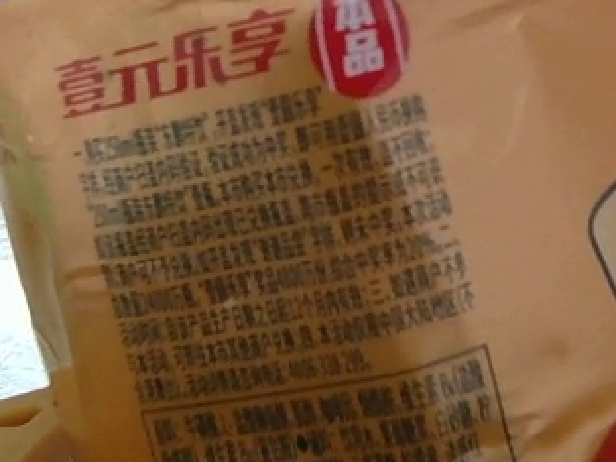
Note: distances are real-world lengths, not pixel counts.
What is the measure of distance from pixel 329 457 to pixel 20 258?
0.033 meters

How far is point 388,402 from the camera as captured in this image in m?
0.064

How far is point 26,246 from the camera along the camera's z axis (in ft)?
0.238

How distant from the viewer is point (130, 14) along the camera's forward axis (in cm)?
6.3

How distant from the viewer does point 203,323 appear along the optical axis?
6.7cm

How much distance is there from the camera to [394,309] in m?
0.063

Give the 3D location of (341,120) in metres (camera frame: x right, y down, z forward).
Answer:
(0.003, -0.009, 0.061)

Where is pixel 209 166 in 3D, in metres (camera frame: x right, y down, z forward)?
(-0.008, -0.005, 0.064)

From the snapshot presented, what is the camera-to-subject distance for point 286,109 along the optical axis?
6.1 centimetres

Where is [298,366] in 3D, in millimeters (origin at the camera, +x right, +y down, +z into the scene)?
(-1, 11, 65)

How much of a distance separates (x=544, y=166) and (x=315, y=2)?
0.91 inches

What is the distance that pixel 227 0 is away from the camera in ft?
0.201

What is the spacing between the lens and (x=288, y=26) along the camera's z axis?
0.198 feet

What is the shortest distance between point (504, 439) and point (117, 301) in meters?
0.034

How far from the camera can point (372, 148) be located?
61 mm

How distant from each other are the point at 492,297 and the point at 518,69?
0.019m
